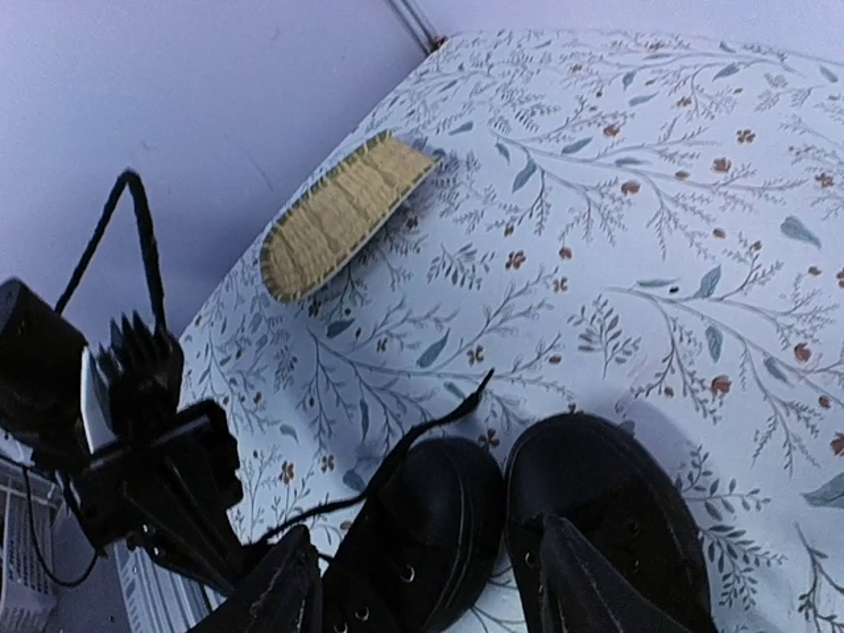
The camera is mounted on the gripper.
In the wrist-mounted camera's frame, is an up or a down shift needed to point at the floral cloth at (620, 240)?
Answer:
up
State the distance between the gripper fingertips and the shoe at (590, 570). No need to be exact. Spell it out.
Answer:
four centimetres
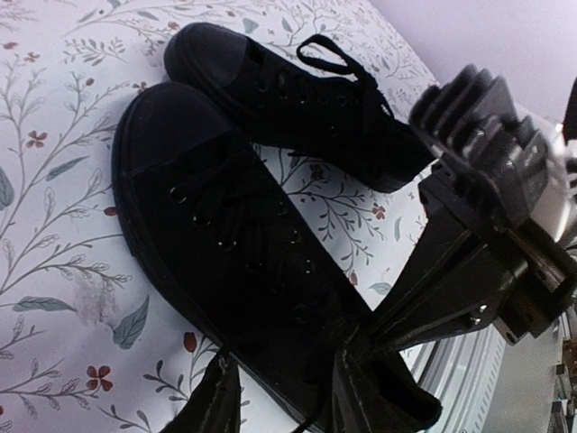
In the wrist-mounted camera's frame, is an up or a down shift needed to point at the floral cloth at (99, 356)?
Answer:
down
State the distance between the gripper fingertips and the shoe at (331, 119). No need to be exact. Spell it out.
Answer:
eighteen centimetres
